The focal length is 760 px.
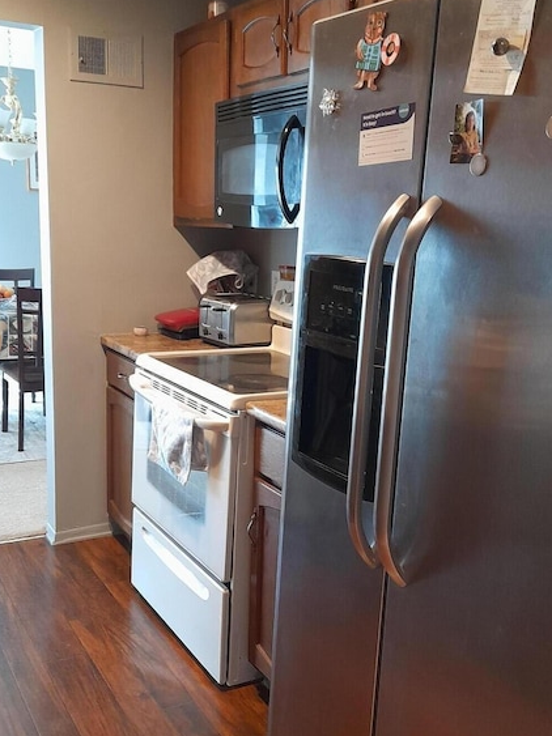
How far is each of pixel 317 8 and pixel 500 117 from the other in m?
1.42

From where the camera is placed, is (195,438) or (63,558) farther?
(63,558)

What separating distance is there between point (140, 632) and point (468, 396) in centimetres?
185

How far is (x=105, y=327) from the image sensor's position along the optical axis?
324 cm

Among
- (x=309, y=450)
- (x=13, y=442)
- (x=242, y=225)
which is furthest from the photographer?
(x=13, y=442)

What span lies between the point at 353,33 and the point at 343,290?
468mm

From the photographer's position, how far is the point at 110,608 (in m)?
2.76

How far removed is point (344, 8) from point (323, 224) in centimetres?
104

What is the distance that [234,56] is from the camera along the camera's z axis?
277 centimetres

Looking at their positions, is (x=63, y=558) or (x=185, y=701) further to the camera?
(x=63, y=558)

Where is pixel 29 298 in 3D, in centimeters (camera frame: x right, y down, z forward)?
(-145, -41, 446)

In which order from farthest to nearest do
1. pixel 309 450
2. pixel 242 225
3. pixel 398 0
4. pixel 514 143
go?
1. pixel 242 225
2. pixel 309 450
3. pixel 398 0
4. pixel 514 143

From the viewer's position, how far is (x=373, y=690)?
141 cm

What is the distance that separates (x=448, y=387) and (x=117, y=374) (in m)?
2.14

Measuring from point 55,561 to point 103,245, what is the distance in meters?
1.32

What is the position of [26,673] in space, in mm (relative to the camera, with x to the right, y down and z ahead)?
(-768, 942, 2346)

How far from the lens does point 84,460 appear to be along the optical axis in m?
3.28

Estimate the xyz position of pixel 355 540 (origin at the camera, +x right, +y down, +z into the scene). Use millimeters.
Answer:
(139, 303, 1347)

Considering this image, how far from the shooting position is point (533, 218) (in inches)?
41.8

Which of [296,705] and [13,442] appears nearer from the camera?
[296,705]

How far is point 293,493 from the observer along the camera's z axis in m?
1.60

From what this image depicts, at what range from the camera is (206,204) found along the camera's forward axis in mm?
3060

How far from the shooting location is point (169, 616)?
2.58 meters
